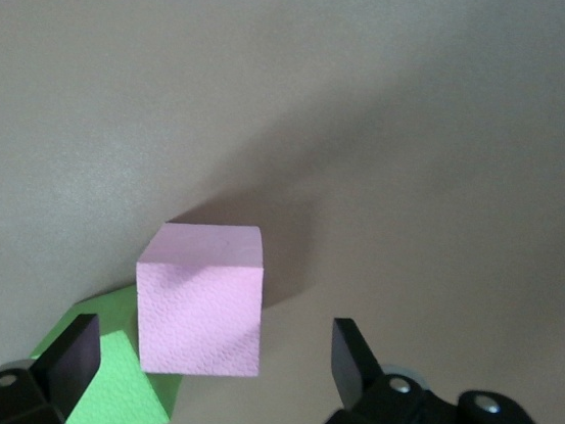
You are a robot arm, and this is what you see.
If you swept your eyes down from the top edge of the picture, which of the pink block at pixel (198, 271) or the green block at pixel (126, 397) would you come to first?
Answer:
The pink block
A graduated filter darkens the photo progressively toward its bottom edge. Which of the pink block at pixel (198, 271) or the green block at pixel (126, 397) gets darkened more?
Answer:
The green block
